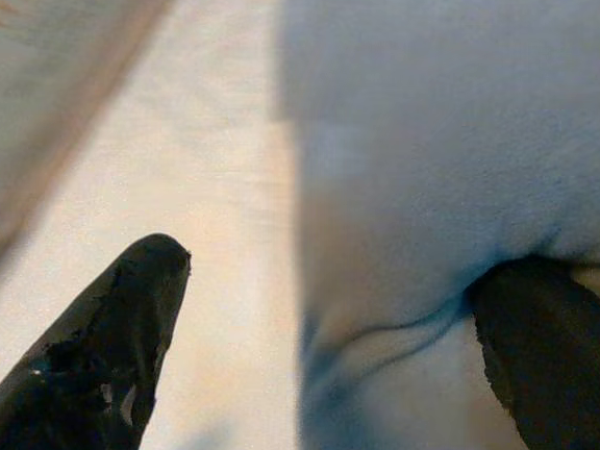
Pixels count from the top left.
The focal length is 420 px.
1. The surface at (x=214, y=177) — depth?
Approximately 409 millimeters.
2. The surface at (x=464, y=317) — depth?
Approximately 105 millimeters.
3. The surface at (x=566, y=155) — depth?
Approximately 83 millimeters.
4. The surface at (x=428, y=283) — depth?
Approximately 94 millimeters.
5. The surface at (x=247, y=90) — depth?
Approximately 471 millimeters.
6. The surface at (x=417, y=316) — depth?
Approximately 104 millimeters.
